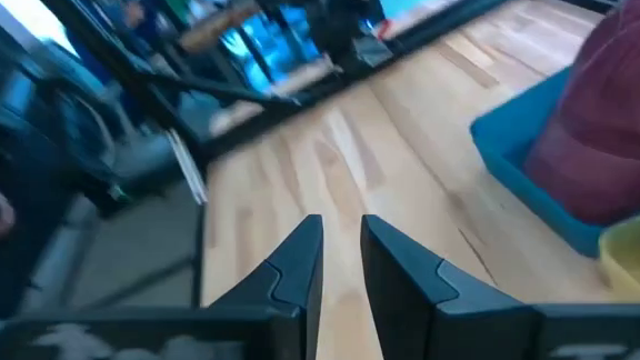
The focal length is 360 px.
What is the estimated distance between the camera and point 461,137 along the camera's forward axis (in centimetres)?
51.2

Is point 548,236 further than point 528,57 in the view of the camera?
No

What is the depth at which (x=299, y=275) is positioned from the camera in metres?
0.069

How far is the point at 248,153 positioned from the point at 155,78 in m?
0.222

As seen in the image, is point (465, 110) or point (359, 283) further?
point (465, 110)

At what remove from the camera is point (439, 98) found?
58.6cm

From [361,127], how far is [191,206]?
0.388m

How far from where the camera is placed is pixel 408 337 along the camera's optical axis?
0.074 m

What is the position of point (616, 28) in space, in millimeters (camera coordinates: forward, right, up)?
(308, 252, 129)

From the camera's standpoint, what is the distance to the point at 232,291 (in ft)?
0.205

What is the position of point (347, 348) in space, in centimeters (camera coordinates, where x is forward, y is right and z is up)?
(39.0, 2.9, -18.0)

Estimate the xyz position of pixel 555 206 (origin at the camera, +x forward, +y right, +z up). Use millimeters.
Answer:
(338, 218, -24)

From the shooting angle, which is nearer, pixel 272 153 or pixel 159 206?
pixel 272 153

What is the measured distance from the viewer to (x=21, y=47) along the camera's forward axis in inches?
111.01

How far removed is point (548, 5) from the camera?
0.613 meters

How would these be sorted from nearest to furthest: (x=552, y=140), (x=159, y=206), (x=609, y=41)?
1. (x=609, y=41)
2. (x=552, y=140)
3. (x=159, y=206)

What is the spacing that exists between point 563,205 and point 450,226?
116 millimetres

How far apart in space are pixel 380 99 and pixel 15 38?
3448 millimetres

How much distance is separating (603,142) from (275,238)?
0.411m

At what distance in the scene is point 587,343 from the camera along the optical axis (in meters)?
0.036

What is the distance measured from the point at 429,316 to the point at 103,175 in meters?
0.878

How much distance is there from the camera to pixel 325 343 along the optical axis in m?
0.404

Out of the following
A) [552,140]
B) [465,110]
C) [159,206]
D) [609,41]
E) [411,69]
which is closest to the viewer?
[609,41]
